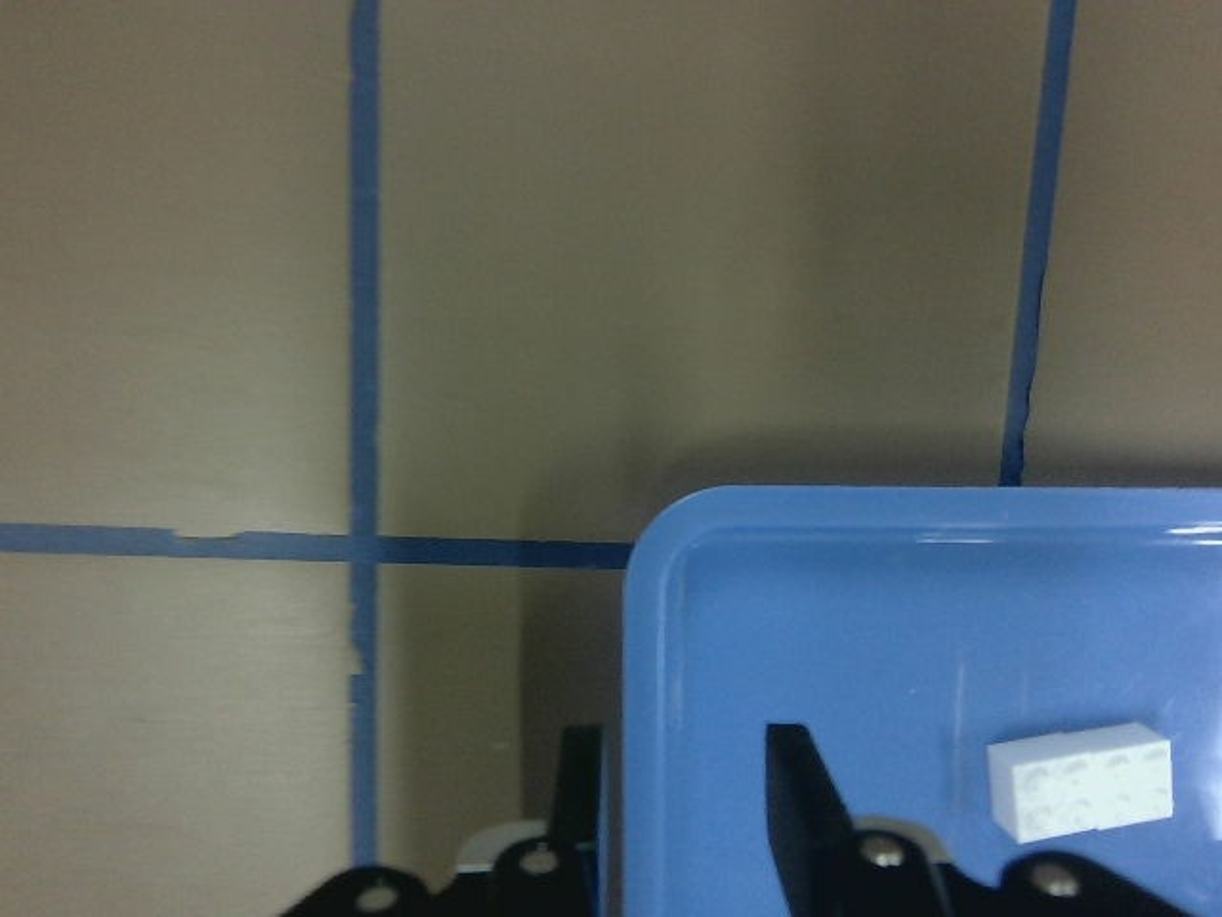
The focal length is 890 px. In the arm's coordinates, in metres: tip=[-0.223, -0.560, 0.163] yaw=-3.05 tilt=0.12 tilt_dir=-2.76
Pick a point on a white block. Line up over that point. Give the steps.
White block: at (1058, 784)
Going straight down, the gripper lands at: (599, 584)
Offset right in the image ≈ 0.170 m
Offset up in the image ≈ -0.081 m
Image right, in the arm's axes = (cos(yaw), sin(yaw)) = (cos(-3.05), sin(-3.05)) = (-0.996, -0.091)
Image up, in the arm's axes = (-sin(yaw), cos(yaw)) = (0.091, -0.996)
Move = offset right × image right + offset up × image up = 0.170 × (-0.996, -0.091) + (-0.081) × (0.091, -0.996) = (-0.177, 0.065) m
Target = tip + move = (-0.223, -0.560) + (-0.177, 0.065) = (-0.400, -0.495) m
Length of the move = √((-0.177)² + 0.065²) = 0.189 m
Lined up to begin with (within 0.02 m)? 0.189 ≥ 0.02, so no
